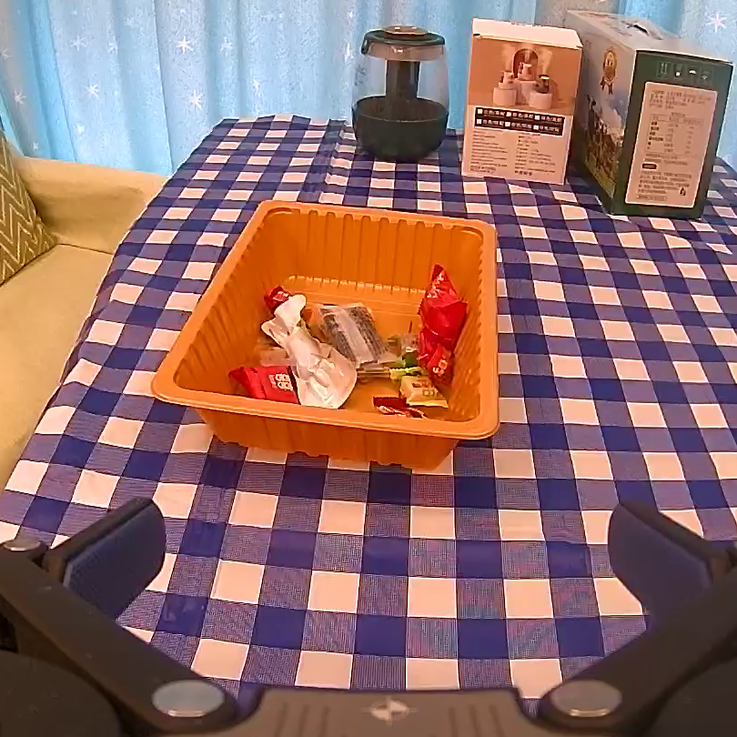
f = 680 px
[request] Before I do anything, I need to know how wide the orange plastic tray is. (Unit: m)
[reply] 0.213
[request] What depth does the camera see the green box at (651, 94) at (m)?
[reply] 0.674
